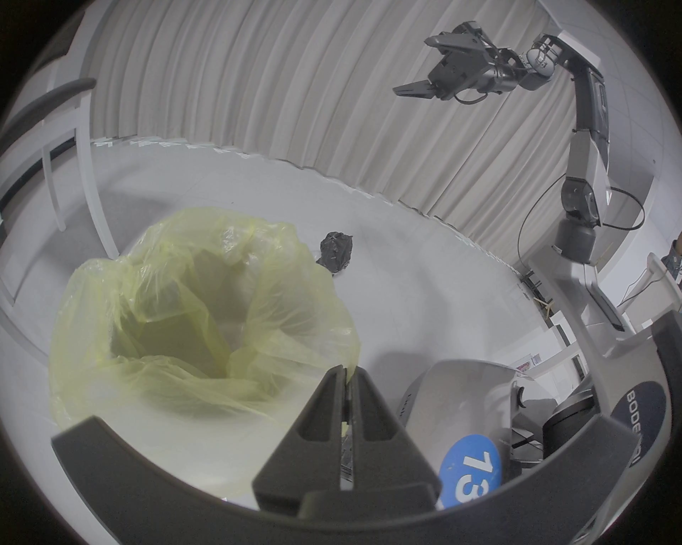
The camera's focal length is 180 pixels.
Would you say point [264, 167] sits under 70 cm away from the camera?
no
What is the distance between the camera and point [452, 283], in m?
The depth is 0.894 m.
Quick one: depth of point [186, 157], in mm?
Its depth is about 742 mm.
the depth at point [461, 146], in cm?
About 104.5 cm from the camera.
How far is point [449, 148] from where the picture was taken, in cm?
Roughly 107.6 cm.
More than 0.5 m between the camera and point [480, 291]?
yes
